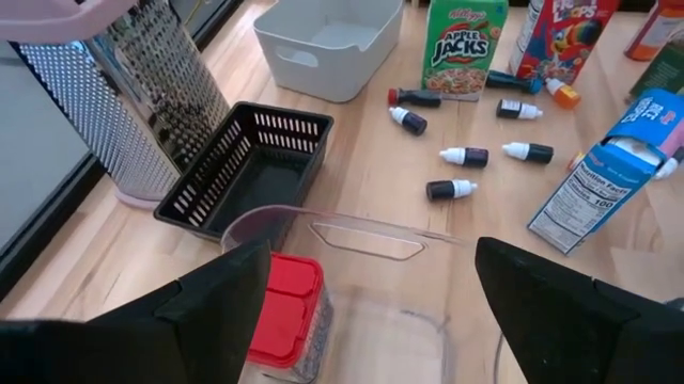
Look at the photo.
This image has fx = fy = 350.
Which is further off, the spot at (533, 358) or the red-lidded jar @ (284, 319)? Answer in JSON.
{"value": "red-lidded jar @ (284, 319)"}
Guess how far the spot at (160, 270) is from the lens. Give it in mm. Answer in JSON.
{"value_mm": 319}
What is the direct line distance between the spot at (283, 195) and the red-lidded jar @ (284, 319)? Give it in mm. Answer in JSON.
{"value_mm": 177}
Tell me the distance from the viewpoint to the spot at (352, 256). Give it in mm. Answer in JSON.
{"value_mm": 317}
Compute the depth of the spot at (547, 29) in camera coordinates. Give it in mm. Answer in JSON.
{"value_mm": 387}
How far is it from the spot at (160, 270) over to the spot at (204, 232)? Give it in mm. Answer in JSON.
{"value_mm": 72}
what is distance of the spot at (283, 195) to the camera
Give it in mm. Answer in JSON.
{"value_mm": 361}
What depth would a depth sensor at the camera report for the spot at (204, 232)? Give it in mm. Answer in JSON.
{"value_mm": 290}
